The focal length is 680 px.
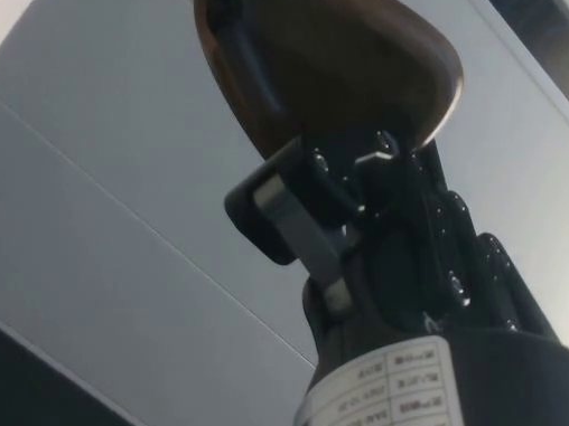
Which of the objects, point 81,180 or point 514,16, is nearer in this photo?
point 81,180

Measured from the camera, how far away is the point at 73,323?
5.124 feet

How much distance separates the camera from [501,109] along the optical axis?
136.8 centimetres

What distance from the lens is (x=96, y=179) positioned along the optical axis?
4.644 feet

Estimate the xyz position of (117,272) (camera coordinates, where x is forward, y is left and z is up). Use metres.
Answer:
(1.504, 0.365, -0.130)

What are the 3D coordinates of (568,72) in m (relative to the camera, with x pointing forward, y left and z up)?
(2.128, -0.890, 0.442)

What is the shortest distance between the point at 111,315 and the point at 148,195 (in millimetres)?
315

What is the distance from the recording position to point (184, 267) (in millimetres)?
1488

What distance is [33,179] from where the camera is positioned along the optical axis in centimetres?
142.4

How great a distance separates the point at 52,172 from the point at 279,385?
694 millimetres

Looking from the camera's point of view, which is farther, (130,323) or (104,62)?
(130,323)

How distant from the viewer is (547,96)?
135.3 centimetres

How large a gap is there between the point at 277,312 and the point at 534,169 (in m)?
0.63

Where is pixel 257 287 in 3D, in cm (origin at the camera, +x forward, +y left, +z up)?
(149.6, 6.0, -16.5)

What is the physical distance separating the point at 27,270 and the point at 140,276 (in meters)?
0.24

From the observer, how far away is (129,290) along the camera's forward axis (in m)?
1.52

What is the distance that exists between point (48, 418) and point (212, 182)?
0.67 metres

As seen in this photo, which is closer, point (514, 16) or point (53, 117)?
point (53, 117)

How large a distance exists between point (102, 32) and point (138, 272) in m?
0.51

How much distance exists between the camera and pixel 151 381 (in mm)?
1610

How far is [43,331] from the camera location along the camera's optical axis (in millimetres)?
1575
